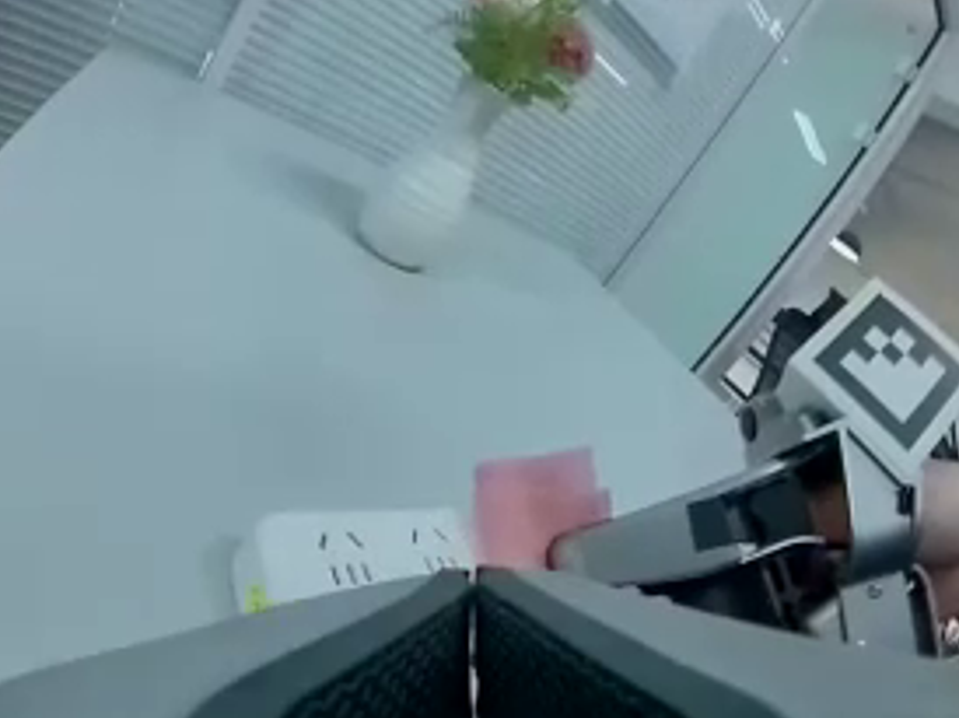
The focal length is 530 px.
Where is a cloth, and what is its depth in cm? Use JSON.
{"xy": [537, 495], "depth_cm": 22.0}
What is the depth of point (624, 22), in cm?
107.8
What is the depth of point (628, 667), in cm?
6.6
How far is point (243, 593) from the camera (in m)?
0.16
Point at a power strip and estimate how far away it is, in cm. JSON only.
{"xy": [358, 551], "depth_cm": 18.4}
